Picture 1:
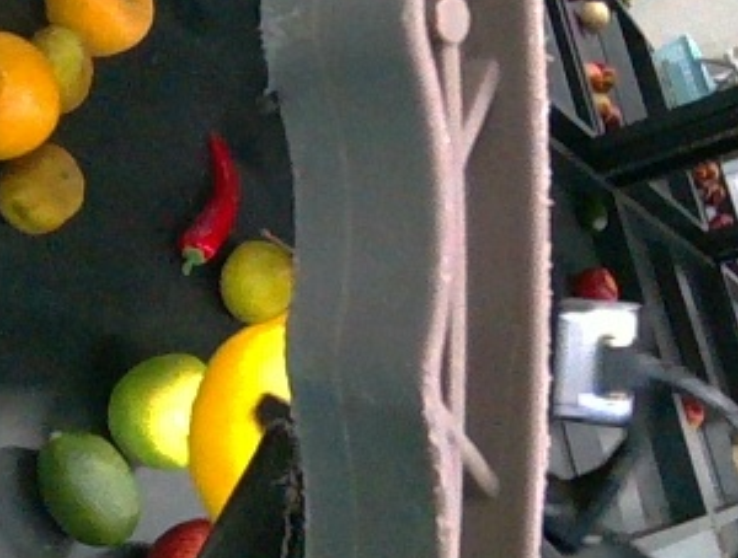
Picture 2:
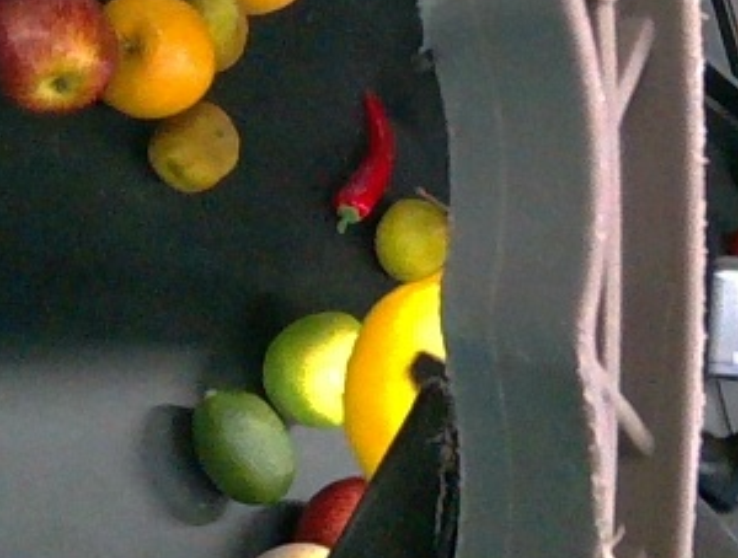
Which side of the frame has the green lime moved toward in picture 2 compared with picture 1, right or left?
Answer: right
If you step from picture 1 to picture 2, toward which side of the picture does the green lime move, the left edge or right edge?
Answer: right edge
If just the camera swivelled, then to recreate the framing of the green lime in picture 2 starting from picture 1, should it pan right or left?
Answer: left
